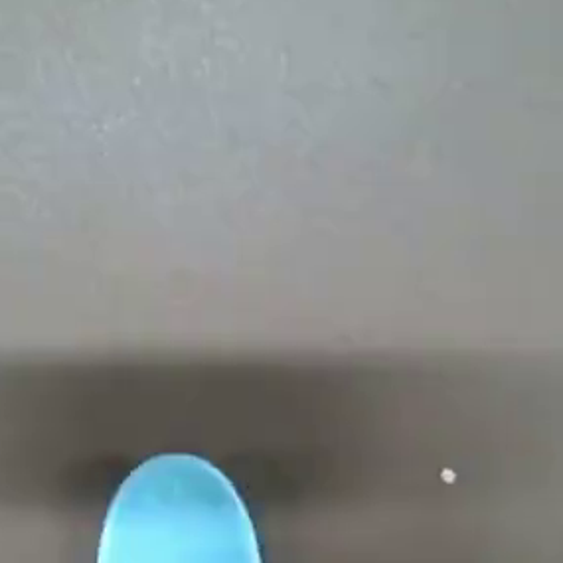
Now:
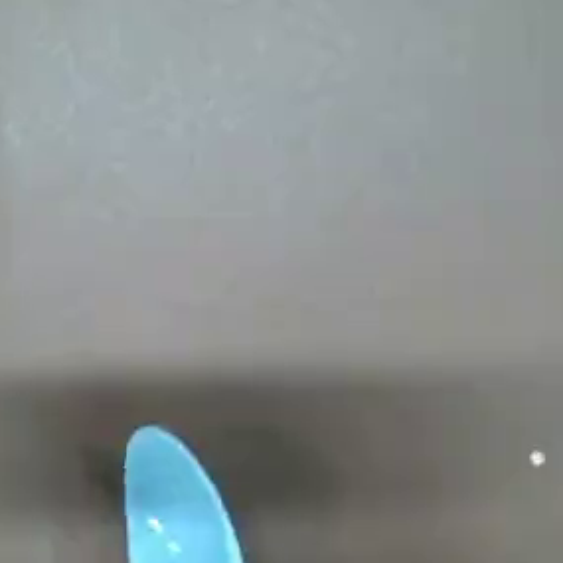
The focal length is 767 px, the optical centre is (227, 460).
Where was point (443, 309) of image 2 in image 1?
[347, 314]
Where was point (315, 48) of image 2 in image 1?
[207, 29]
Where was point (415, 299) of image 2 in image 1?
[317, 303]
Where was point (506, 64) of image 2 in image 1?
[415, 52]
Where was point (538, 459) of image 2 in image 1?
[449, 476]
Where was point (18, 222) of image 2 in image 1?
out of view
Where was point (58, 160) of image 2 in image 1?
out of view
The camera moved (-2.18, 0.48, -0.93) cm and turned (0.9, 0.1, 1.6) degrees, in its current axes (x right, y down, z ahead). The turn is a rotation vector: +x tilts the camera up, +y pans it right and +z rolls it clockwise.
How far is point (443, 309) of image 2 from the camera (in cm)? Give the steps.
In image 1: (347, 314)
Lens distortion: small
Without the rotation = (347, 314) rotated by (-0.9, -0.1, -1.6) degrees = (341, 323)
Shift in x = 341 - 443 = -102 px
Pixels from centre = 341 - 227 = 114 px
Depth = (focal length · move right - pixels from centre · move ahead) / shift = (767 · (-2.18) - 114 · (-0.93)) / (-102) = (-1672.06 - (-106.02)) / (-102) = -1566.04 / (-102) = 15.4 cm
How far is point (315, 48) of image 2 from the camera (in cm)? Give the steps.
In image 1: (207, 29)
Lens distortion: small
Without the rotation = (207, 29) rotated by (-0.9, -0.1, -1.6) degrees = (194, 45)
Shift in x = 194 - 315 = -121 px
Pixels from centre = 194 - 227 = -33 px
Depth = (focal length · move right - pixels from centre · move ahead) / shift = (767 · (-2.18) - (-33) · (-0.93)) / (-121) = (-1672.06 - 30.69) / (-121) = -1702.75 / (-121) = 14.1 cm
